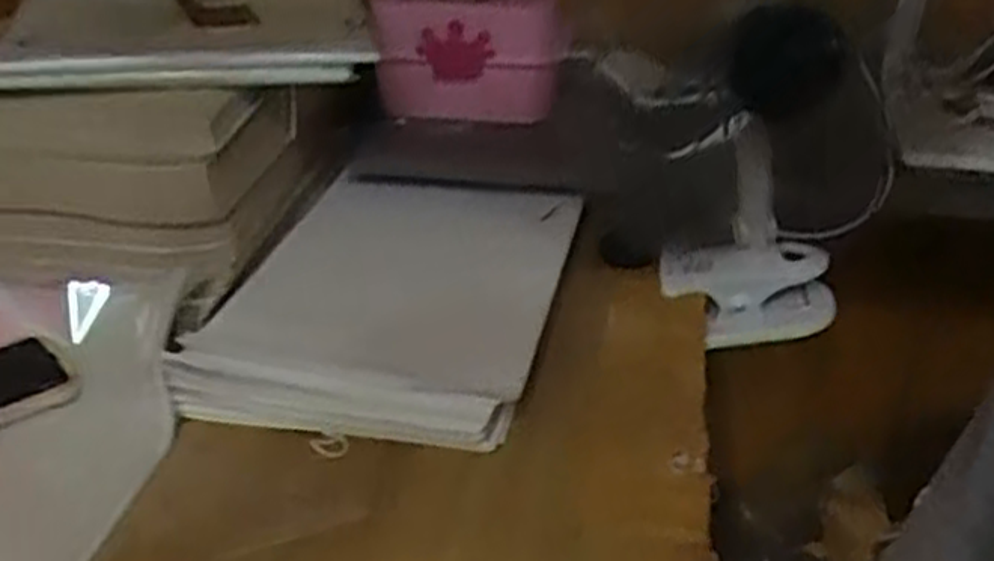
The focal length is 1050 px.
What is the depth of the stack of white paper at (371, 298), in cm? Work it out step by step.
Edge pixels: (166, 353), (522, 393)
Actual span: about 26.5 cm
Span in pixels = sqrt((522 - 166)^2 + (393 - 353)^2) = 358 px
Distance = focal length * actual span / span in pixels = 1050 * 26.5 / 358 = 77.7 cm
